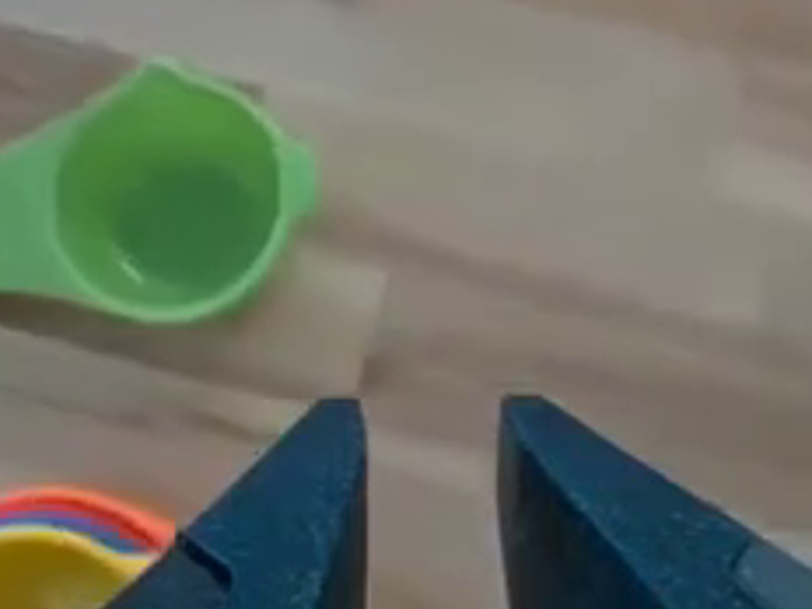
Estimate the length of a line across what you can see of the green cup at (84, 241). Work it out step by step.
True size ~ 5.5 cm
Endpoints: (33, 133), (120, 316)
Size in the image = sqrt((120 - 33)**2 + (316 - 133)**2) = 203 px
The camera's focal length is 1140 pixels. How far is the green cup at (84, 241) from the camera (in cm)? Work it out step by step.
Distance = focal length * true size / size in the image = 1140 * 5.5 / 203 = 30.9 cm
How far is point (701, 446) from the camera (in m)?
0.313
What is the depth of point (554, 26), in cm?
33.6
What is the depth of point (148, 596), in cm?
6.6
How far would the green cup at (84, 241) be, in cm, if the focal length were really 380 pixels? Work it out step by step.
Distance = focal length * true size / size in the image = 380 * 5.5 / 203 = 10.3 cm
